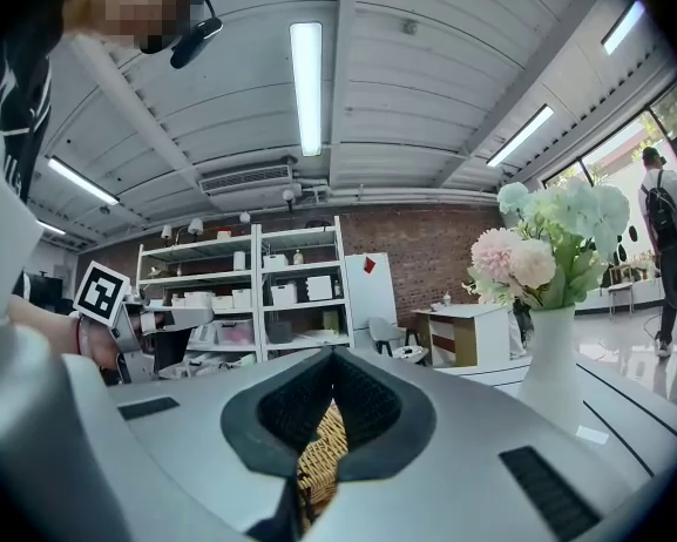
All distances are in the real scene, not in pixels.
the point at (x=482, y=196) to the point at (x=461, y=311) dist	2547 mm
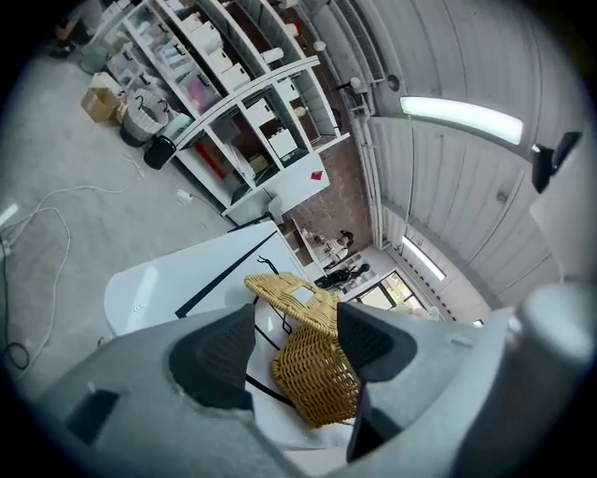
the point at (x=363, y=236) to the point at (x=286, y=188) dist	3240 mm
